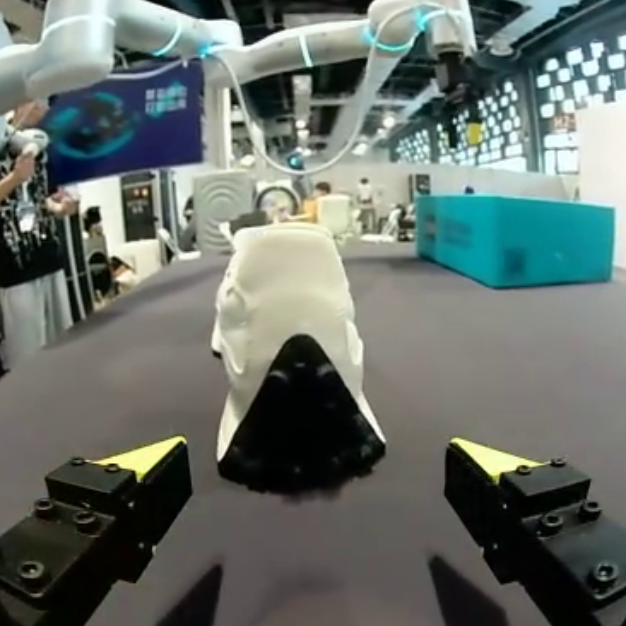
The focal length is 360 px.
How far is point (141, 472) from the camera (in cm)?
8.4
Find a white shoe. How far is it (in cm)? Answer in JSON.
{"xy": [286, 339], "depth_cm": 14.7}
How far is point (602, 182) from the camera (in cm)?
392.9
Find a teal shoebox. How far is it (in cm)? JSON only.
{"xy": [498, 240], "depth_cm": 47.8}
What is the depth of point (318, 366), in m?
0.144
